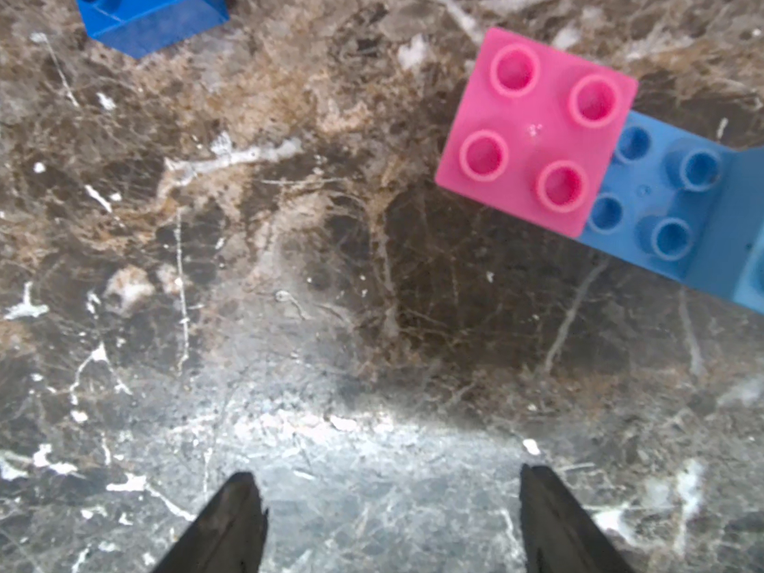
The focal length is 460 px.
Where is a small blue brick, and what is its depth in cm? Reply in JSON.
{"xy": [660, 190], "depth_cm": 11.1}
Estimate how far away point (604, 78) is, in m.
0.09
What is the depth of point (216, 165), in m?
0.14
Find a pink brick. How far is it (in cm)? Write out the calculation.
Position in the image: (541, 113)
Endpoints: (460, 104), (610, 160)
Apparent size = √((610 - 460)² + (160 - 104)²) = 160 px
True size ≈ 3.2 cm
Distance from the camera = focal length · true size / apparent size = 460 · 3.2 / 160 = 9.2 cm
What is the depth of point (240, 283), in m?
0.14
